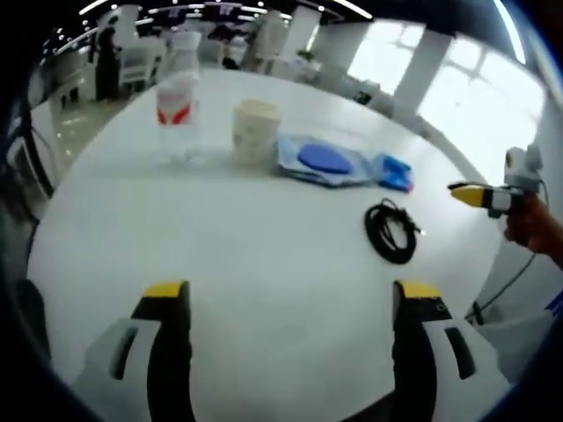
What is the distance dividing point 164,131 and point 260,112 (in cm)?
12.3

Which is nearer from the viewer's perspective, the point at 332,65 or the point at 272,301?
the point at 272,301

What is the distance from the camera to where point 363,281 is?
0.191m

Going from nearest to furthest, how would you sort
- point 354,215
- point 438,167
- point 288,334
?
point 288,334 < point 354,215 < point 438,167

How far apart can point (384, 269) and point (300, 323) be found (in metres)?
0.136

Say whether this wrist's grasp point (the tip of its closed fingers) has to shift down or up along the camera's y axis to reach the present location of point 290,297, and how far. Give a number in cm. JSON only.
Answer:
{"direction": "down", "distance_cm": 3.3}

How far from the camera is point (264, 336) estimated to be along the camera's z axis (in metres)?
0.127

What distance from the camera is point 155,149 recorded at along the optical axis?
8.87 inches

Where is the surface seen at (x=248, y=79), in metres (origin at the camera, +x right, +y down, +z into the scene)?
(-0.173, -0.545, 0.652)

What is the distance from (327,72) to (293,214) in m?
2.664

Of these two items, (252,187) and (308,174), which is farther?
(308,174)

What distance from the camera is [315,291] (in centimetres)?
16.9

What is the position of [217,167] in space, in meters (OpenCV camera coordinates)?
(-0.098, -0.054, 0.241)

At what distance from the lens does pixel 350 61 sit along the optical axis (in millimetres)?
3291

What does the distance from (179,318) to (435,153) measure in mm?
1695

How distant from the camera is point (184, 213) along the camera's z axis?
0.587 feet

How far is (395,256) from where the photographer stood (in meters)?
0.222

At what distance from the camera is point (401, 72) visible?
2182 millimetres

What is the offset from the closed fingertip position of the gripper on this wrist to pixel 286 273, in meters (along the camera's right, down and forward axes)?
(0.000, 0.014, 0.049)

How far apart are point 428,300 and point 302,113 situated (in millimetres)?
536

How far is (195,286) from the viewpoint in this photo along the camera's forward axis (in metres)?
0.136

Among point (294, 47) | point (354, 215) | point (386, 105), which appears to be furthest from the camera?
point (294, 47)

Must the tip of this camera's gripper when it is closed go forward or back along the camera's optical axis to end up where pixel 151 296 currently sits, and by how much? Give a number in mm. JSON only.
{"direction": "back", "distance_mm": 55}

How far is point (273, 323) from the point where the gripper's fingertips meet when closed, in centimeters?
5.1

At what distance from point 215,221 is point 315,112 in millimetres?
511

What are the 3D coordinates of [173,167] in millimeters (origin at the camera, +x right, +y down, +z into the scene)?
(-156, -53, 215)

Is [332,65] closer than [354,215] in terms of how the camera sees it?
No
